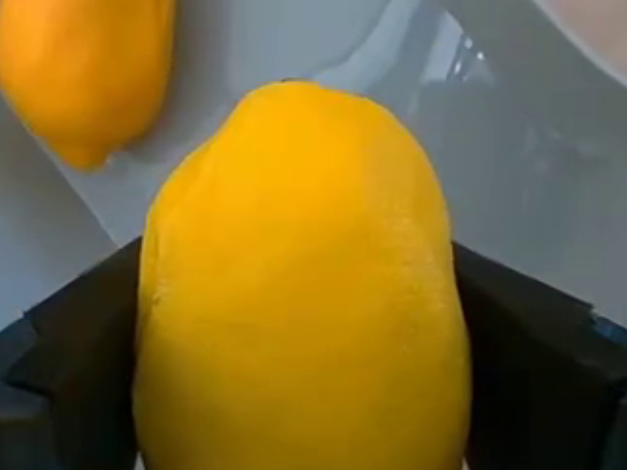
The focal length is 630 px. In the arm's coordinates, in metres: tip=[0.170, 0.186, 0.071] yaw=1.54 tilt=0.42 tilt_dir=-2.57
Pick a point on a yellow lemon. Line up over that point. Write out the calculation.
Yellow lemon: pixel (305, 369)
Where the gripper would land: (288, 275)
Offset right in the image ≈ 0.008 m
Offset up in the image ≈ -0.003 m
Image right, in the arm's axes = (cos(yaw), sin(yaw)) = (cos(1.54), sin(1.54)) = (0.031, 1.000)
Image up, in the arm's axes = (-sin(yaw), cos(yaw)) = (-1.000, 0.031)
Move = offset right × image right + offset up × image up = 0.008 × (0.031, 1.000) + (-0.003) × (-1.000, 0.031) = (0.003, 0.008) m
Target = tip + move = (0.170, 0.186) + (0.003, 0.008) = (0.173, 0.194) m
Length of the move = √(0.003² + 0.008²) = 0.009 m
Lined up before the move (within 0.02 m)? 0.009 < 0.02, so yes
